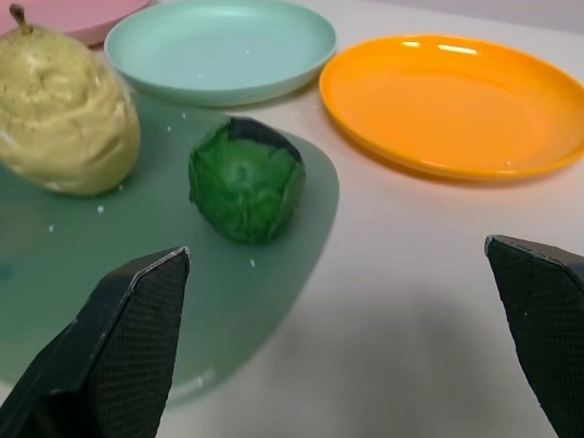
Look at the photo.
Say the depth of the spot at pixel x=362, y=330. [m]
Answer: Approximately 0.182m.
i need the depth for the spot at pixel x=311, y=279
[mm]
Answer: Approximately 201mm.
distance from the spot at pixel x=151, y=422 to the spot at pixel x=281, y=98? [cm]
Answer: Approximately 28.0cm.
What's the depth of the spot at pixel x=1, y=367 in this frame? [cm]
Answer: Approximately 17.0cm.
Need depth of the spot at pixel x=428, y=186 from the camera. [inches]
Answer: Approximately 9.9in.
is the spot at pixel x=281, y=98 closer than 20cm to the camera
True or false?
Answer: False.
